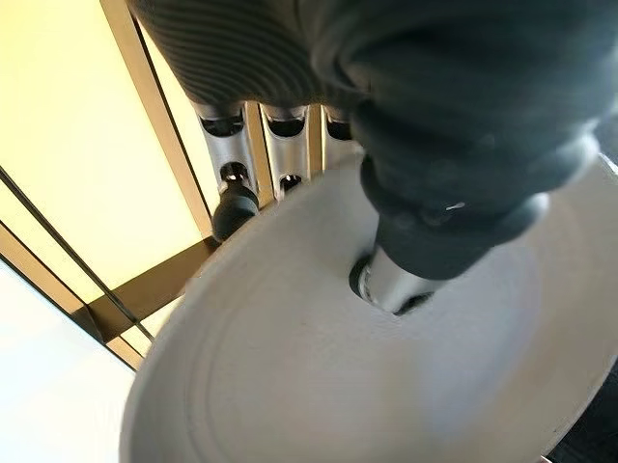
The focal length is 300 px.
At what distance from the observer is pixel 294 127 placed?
14.2cm

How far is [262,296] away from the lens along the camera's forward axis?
0.344ft

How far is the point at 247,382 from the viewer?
0.13m

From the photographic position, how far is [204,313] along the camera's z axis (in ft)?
0.31

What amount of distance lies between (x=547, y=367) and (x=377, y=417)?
0.342 ft

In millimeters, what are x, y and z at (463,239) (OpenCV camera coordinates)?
(34, -2, 69)

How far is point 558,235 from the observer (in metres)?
0.15

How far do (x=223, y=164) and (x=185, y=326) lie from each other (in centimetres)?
7.5

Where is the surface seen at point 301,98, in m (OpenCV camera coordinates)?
(-0.004, -0.043, 0.086)

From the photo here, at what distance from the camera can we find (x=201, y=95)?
0.304ft

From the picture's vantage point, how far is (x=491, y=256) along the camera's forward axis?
151 millimetres

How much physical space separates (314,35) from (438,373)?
17.5cm

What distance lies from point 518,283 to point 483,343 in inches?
1.53

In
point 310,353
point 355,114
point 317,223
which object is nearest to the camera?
point 355,114

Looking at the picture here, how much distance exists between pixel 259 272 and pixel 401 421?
0.453 feet

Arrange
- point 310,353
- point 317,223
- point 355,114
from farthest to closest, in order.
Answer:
point 310,353 → point 317,223 → point 355,114

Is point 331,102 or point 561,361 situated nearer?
point 331,102

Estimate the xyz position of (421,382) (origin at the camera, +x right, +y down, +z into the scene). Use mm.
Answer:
(59, 75, 171)

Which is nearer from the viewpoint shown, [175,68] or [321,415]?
[175,68]

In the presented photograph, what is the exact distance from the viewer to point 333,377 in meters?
0.15

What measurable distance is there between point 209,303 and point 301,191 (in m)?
0.04

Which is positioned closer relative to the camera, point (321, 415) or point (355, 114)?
point (355, 114)

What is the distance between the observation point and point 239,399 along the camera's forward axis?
5.32 inches
